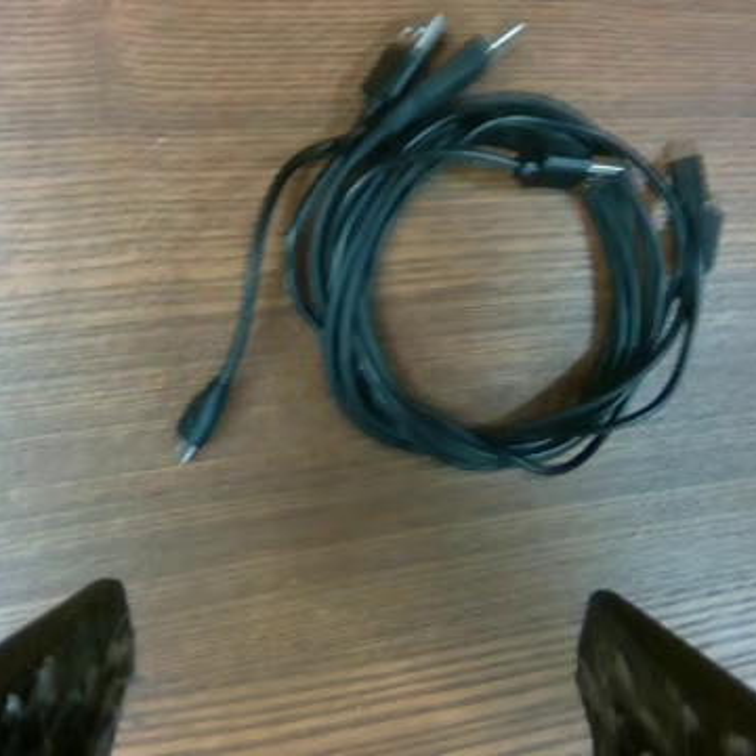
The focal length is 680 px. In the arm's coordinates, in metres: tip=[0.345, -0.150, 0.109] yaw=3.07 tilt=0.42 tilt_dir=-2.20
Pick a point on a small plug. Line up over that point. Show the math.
Small plug: pixel (202, 416)
Where the gripper would land: (269, 447)
Offset right in the image ~ -0.021 m
Offset up in the image ~ 0.010 m
Image right, in the arm's axes = (cos(yaw), sin(yaw)) = (cos(3.07), sin(3.07)) = (-0.997, 0.072)
Image up, in the arm's axes = (-sin(yaw), cos(yaw)) = (-0.072, -0.997)
Move = offset right * image right + offset up * image up = -0.021 * (-0.997, 0.072) + 0.010 * (-0.072, -0.997) = (0.020, -0.011) m
New position = tip + move = (0.345, -0.150) + (0.020, -0.011) = (0.365, -0.161) m
Length of the move = sqrt(0.020**2 + (-0.011)**2) = 0.023 m
Lined up before moving (within 0.02 m)? 0.023 >= 0.02, so no
